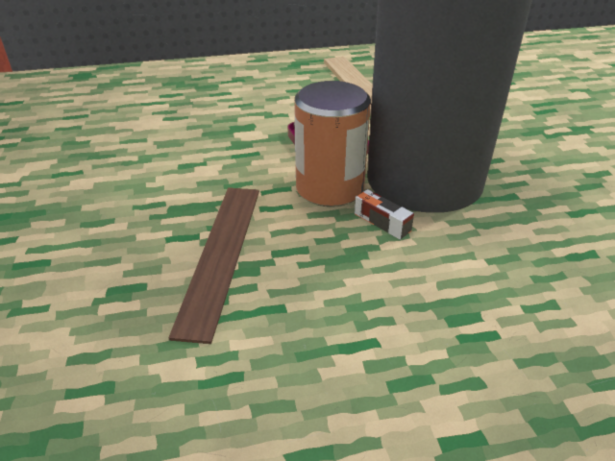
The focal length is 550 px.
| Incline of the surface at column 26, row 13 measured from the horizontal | 90° |
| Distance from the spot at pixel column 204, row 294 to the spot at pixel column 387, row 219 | 19 centimeters |
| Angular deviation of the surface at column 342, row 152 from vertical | 0° |
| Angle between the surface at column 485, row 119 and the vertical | 1° |
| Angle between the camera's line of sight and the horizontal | 39° |
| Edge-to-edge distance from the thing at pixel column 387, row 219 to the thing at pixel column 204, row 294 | 10 centimeters |
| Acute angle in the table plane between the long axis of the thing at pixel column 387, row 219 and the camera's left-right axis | 45° |
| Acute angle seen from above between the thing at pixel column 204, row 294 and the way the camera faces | 7° |
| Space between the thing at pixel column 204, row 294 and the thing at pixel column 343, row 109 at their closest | 4 centimeters |
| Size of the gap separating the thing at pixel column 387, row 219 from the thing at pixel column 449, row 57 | 2 centimeters |
